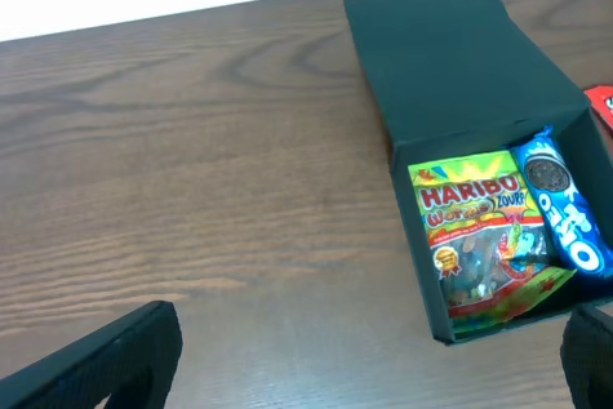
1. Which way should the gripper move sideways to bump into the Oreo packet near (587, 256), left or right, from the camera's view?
Right.
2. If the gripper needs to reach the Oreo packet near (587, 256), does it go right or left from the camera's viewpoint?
Right.
